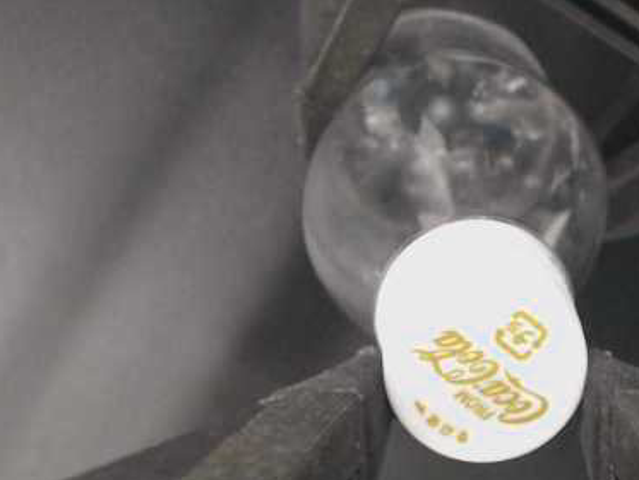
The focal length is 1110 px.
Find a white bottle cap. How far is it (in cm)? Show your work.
Location: (478, 342)
Edge pixels: (450, 224), (509, 458)
Apparent size = √((509 − 450)² + (458 − 224)²) = 241 px
Actual size ≈ 3.5 cm
Distance = focal length × actual size ÷ apparent size = 1110 × 3.5 ÷ 241 = 16.1 cm
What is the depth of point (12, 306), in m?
0.348
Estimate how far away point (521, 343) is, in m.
0.153
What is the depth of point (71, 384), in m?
0.359
